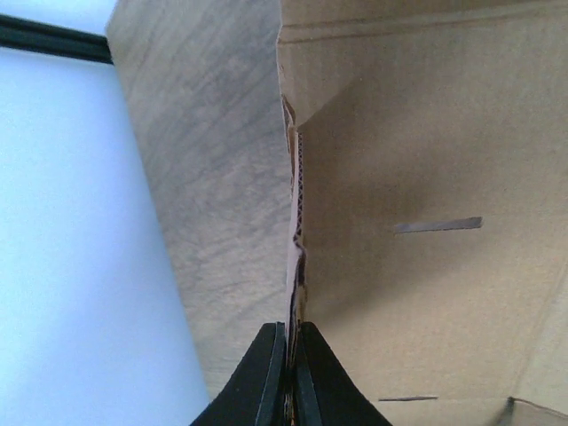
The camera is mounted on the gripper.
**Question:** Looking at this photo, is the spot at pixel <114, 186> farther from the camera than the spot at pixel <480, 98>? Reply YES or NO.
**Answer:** YES

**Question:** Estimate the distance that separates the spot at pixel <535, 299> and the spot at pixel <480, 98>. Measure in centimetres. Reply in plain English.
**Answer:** From the spot at pixel <535, 299> to the spot at pixel <480, 98> it is 9.8 cm.

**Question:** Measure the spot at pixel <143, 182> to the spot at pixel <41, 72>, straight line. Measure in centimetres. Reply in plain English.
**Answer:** The actual distance between the spot at pixel <143, 182> and the spot at pixel <41, 72> is close to 19.6 cm.

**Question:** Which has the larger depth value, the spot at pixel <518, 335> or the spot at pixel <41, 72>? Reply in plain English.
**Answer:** For the spot at pixel <518, 335> versus the spot at pixel <41, 72>, the deeper object is the spot at pixel <41, 72>.

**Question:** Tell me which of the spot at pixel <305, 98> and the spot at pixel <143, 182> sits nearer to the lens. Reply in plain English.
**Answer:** Of the spot at pixel <305, 98> and the spot at pixel <143, 182>, the lower depth value goes to the spot at pixel <305, 98>.

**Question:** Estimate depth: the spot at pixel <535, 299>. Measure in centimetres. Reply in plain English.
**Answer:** In this image, the depth of the spot at pixel <535, 299> is roughly 16.4 cm.

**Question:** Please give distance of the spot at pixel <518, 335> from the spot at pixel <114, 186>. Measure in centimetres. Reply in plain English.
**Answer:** The direct distance between the spot at pixel <518, 335> and the spot at pixel <114, 186> works out to 48.7 cm.

